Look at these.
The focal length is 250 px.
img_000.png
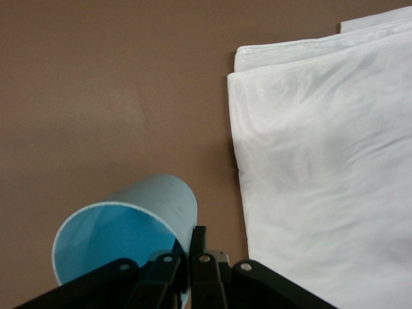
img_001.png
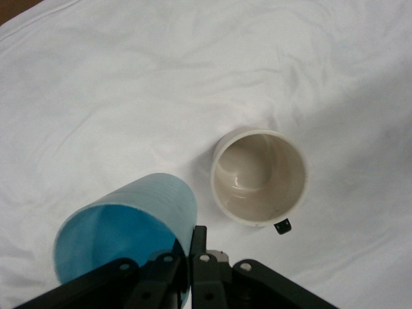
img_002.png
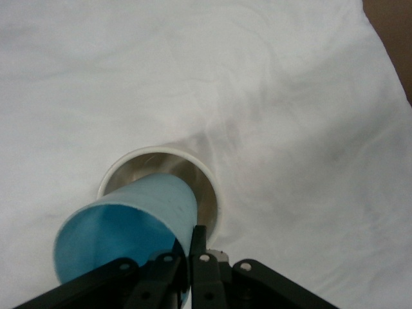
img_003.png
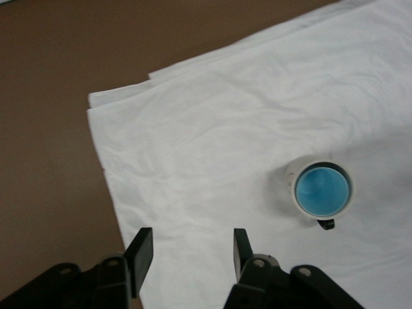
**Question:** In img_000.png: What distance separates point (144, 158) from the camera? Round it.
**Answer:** The depth is 33 centimetres.

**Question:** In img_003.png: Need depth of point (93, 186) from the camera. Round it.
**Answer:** Close to 48 centimetres.

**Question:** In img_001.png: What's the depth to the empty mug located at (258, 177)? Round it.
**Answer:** About 32 centimetres.

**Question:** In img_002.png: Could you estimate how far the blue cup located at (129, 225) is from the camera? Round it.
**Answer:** Roughly 20 centimetres from the viewpoint.

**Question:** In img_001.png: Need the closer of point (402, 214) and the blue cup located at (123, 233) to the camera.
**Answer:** Closer: the blue cup located at (123, 233)

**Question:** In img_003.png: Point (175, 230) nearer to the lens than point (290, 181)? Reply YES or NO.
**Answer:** NO

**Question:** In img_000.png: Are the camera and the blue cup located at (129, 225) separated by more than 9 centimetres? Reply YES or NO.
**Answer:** YES

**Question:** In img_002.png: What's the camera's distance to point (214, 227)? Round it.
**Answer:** Estimated at 22 centimetres.

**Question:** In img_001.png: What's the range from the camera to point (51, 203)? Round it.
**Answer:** Its depth is about 31 centimetres.

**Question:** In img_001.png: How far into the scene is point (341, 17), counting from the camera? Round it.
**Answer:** 30 centimetres or so.

